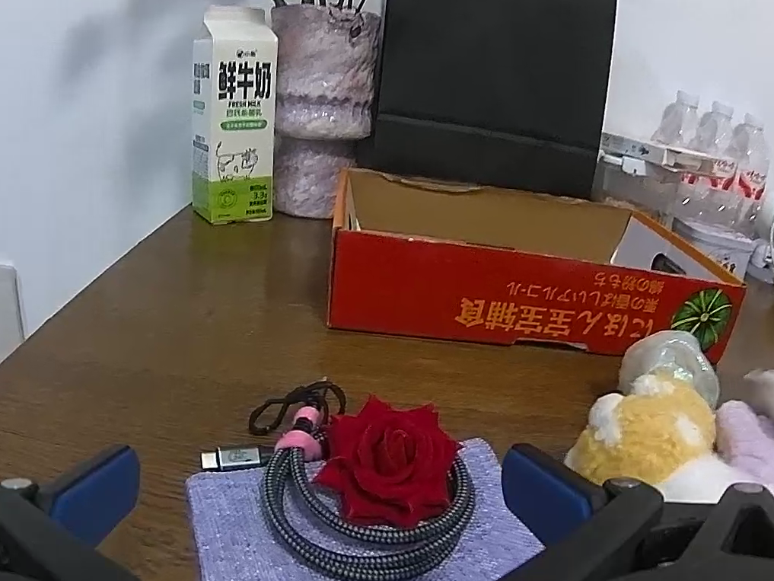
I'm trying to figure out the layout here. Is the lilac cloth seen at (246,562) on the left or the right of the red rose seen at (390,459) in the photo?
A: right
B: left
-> B
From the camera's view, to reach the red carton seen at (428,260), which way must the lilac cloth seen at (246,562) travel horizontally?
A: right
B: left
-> A
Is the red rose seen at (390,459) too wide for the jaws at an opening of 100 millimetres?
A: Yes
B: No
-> B
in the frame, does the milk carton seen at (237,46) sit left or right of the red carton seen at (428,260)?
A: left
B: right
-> A
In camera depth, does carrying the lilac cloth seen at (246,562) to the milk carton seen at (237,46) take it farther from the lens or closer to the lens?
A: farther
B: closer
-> A
